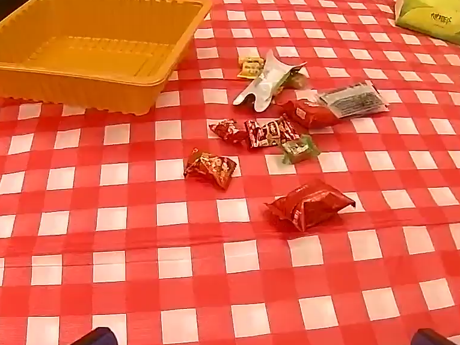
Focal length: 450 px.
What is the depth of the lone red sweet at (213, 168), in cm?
43.1
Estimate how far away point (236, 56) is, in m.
0.561
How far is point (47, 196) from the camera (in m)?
0.392
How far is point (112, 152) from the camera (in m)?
0.433
